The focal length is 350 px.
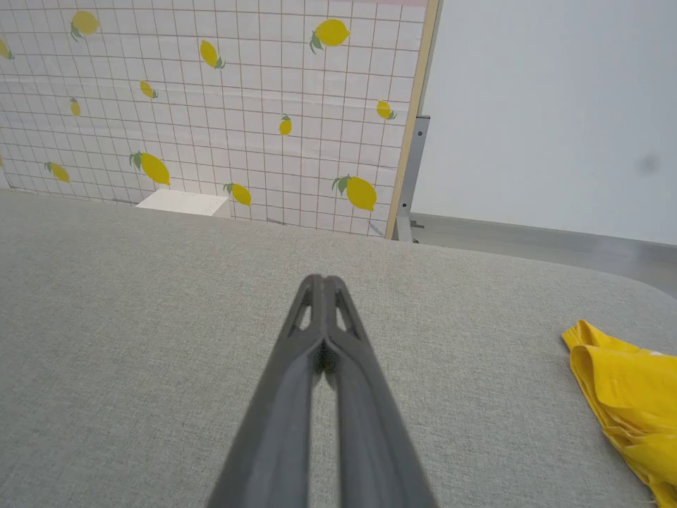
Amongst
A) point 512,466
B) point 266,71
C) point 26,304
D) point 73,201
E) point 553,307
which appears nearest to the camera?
point 512,466

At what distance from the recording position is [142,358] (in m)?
0.25

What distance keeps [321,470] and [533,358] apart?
19.4cm

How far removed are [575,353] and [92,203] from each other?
582 millimetres

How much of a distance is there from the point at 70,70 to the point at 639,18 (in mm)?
1362

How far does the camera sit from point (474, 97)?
0.92 metres

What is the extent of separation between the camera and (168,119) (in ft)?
2.86

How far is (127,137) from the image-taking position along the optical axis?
0.92m

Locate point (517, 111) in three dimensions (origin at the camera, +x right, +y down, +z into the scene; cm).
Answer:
(46.0, -36.6, 92.8)

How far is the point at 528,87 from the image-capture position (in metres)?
0.89

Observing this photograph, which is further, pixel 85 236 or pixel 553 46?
pixel 553 46

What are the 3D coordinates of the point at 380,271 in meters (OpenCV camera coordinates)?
(0.044, 0.019, 0.374)

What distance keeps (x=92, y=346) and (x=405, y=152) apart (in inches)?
29.93

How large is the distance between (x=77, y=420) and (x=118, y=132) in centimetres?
93.9

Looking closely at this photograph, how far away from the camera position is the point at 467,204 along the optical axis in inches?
42.81

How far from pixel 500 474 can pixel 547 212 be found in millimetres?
1033

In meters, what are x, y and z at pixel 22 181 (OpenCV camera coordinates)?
(-1.044, -0.240, 1.051)

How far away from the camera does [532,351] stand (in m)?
0.30

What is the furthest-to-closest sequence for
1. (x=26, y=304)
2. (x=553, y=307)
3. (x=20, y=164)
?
(x=20, y=164) > (x=553, y=307) > (x=26, y=304)

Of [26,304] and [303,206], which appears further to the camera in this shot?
[303,206]

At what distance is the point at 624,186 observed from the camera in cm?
99.8

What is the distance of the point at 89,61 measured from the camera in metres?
0.81

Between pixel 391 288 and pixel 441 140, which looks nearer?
pixel 391 288
